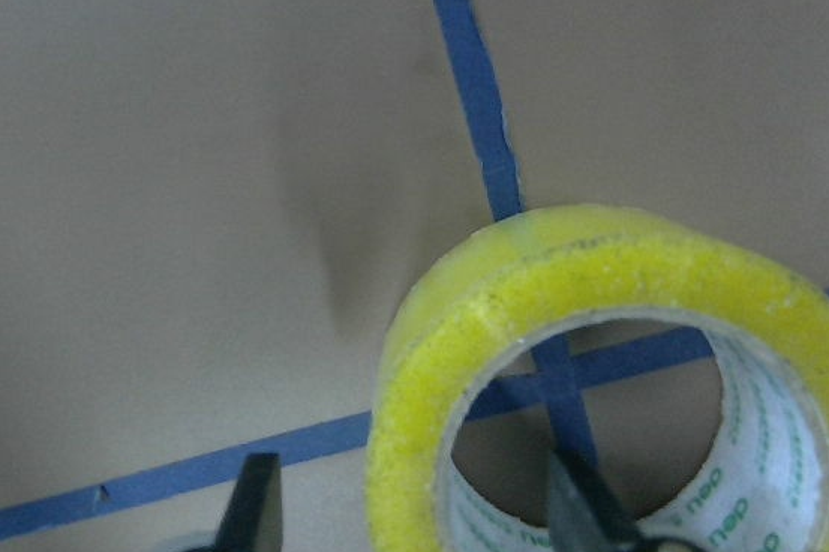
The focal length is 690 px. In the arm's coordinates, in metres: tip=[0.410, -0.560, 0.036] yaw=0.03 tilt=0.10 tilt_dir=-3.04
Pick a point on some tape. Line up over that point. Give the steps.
Tape: pixel (546, 272)
Where the gripper would land: (414, 489)
Gap right in the picture ≈ 0.027 m
Gap up in the picture ≈ 0.053 m
Picture right, in the arm's axes = (cos(yaw), sin(yaw)) = (cos(0.03), sin(0.03)) = (1.000, 0.030)
Picture up, in the arm's axes = (-sin(yaw), cos(yaw)) = (-0.030, 1.000)
Move = gap right × picture right + gap up × picture up = 0.027 × (1.000, 0.030) + 0.053 × (-0.030, 1.000) = (0.025, 0.054) m
Target = tip + move = (0.410, -0.560) + (0.025, 0.054) = (0.435, -0.506) m
Length of the move = √(0.025² + 0.054²) = 0.060 m
Already lined up (within 0.02 m)? 0.060 ≥ 0.02, so no
